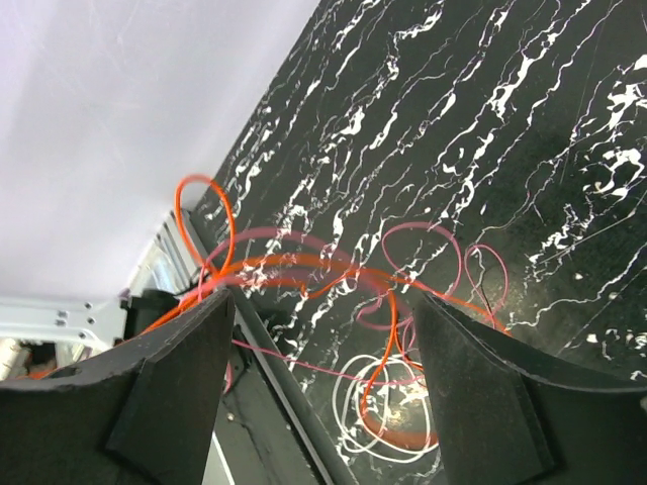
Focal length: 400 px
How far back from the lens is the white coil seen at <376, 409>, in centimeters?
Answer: 40.4
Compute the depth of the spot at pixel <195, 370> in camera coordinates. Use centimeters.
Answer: 10.4
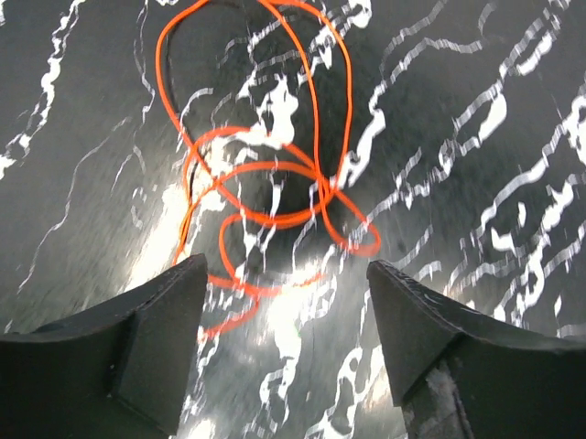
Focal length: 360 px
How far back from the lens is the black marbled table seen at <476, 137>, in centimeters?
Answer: 21.3
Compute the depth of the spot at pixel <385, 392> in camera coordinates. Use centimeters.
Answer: 24.2
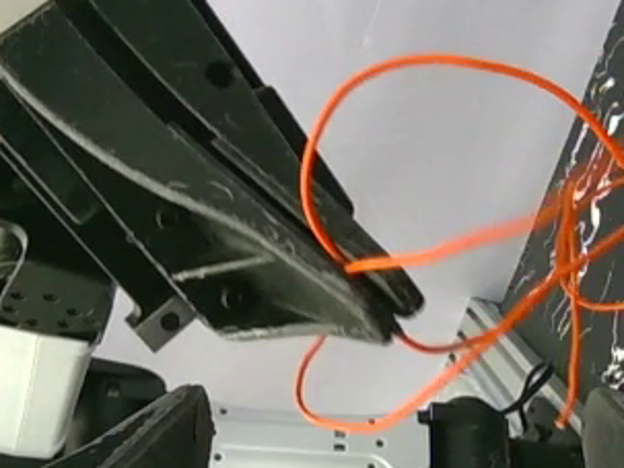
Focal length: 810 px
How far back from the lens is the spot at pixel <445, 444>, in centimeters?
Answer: 58.1
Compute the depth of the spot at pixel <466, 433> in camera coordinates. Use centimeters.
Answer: 58.7
